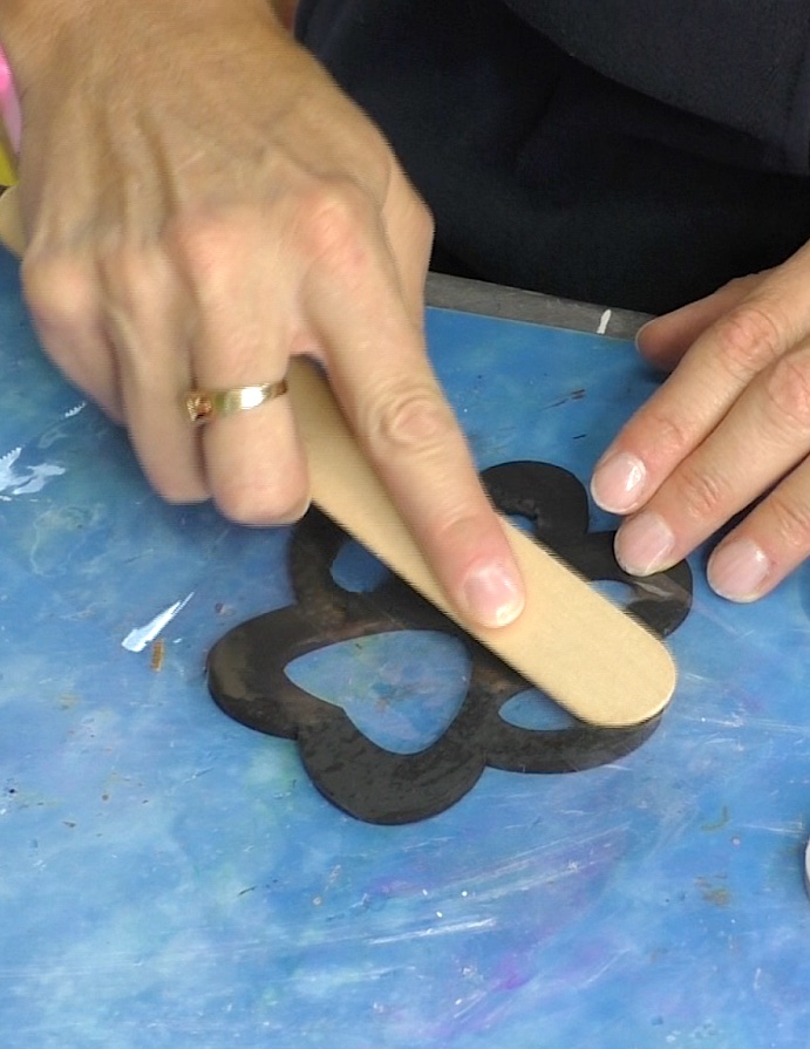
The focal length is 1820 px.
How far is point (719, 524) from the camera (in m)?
0.38
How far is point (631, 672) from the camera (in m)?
0.36
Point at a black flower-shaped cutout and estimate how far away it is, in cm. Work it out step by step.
Pixel: (401, 606)
Edge pixels: (236, 719), (689, 581)
Apparent span = √((689 − 236)² + (719 − 581)²) = 474 px
True span ≈ 9.5 cm
Distance from the camera = focal length × true span ÷ apparent span = 1820 × 9.5 ÷ 474 = 36.5 cm
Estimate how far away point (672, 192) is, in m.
0.44
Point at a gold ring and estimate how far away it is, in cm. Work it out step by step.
Pixel: (229, 400)
Edge pixels: (185, 409), (286, 387)
Apparent span = √((286 − 185)² + (409 − 387)²) = 103 px
True span ≈ 2.0 cm
Distance from the camera = focal length × true span ÷ apparent span = 1820 × 2.0 ÷ 103 = 35.3 cm
